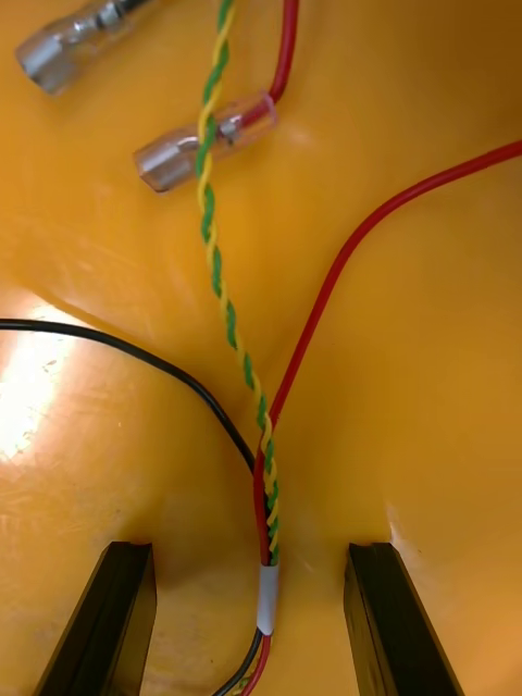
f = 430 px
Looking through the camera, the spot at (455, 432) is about 9 cm away.
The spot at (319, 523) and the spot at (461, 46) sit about 9 cm from each other.
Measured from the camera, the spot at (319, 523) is 10 cm away.
